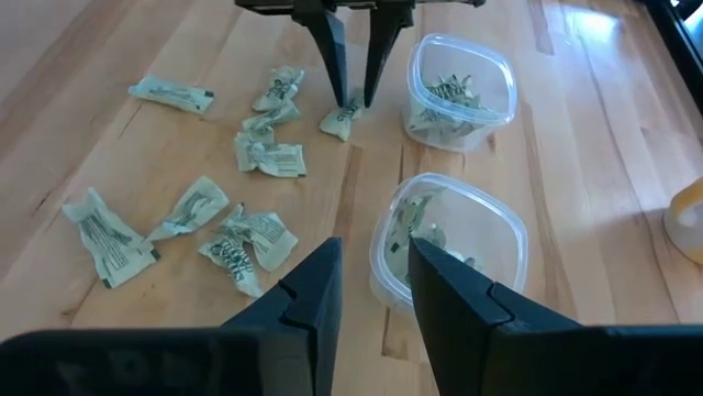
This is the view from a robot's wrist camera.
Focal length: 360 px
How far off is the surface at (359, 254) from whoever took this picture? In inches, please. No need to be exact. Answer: 10 in
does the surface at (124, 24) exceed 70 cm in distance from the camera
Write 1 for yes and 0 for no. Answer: 0
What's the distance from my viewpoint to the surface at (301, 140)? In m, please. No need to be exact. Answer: 0.29 m
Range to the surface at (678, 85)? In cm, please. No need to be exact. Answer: 44 cm
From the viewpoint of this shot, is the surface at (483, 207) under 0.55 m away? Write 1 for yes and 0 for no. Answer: 1
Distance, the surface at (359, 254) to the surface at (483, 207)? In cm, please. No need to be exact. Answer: 9 cm
